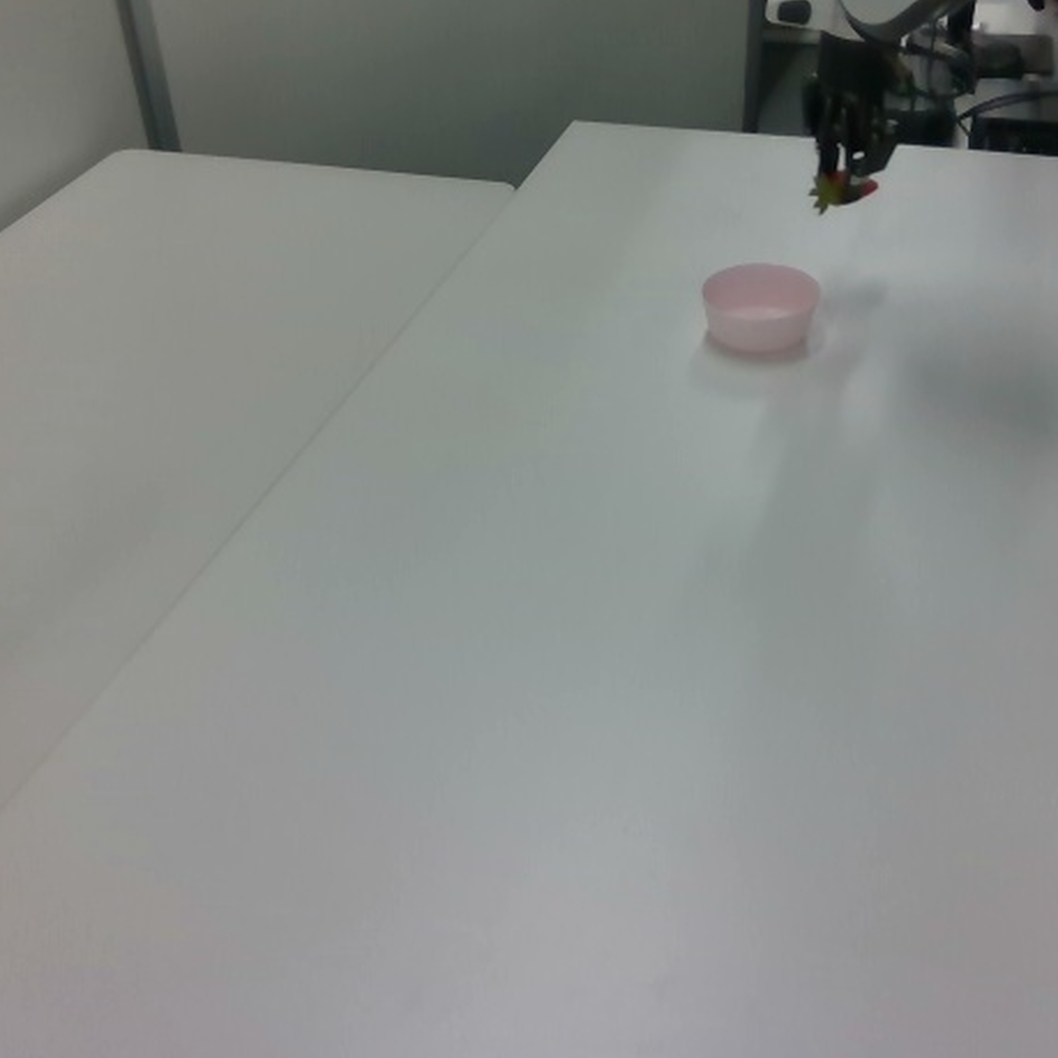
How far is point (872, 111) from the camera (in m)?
1.336
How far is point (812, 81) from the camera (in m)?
1.405
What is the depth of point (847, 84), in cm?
131.7
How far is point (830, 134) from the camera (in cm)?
142.2
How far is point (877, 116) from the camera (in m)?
1.335
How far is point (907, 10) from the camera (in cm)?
112.3
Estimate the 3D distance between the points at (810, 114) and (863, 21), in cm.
26.7
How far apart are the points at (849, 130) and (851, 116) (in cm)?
1.3
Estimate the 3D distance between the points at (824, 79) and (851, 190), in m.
0.123
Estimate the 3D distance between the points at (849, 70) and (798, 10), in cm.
7.3
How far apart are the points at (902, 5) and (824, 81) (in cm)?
21.2
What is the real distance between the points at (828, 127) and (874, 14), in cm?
26.0
